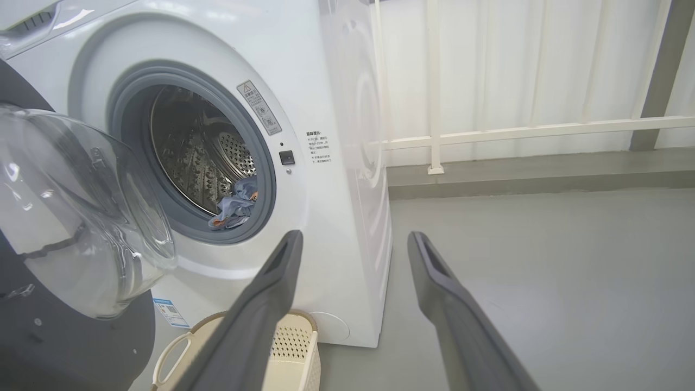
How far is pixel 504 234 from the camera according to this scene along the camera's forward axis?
89.1cm

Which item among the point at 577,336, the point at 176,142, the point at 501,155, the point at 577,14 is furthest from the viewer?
the point at 501,155

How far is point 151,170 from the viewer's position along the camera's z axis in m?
0.534

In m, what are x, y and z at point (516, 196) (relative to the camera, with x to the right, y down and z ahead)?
(0.709, -0.085, 1.096)

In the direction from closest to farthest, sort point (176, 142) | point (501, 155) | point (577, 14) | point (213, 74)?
point (213, 74)
point (176, 142)
point (577, 14)
point (501, 155)

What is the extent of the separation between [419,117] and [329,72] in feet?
3.250

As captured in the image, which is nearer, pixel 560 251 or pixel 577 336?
pixel 577 336

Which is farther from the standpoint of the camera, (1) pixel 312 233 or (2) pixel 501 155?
(2) pixel 501 155

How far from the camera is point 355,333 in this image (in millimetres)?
570

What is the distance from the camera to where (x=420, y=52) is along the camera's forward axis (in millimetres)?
1095

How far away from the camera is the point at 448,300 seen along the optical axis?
7.4cm

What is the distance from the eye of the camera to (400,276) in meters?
0.803

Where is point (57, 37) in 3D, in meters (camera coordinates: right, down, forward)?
(-0.453, -0.282, 0.389)

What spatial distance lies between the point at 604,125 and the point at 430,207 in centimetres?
77.8

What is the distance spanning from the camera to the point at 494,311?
2.087 feet

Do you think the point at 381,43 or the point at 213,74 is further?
the point at 381,43

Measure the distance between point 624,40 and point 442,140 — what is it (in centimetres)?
71.9

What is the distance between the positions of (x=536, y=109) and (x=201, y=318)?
143.2 cm

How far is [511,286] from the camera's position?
0.697m

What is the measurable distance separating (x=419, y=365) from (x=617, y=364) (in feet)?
1.235

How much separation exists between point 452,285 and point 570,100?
4.634ft

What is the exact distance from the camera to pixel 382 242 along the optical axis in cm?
70.7

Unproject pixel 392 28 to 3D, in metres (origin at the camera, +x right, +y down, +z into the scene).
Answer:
(0.190, -0.771, 1.078)
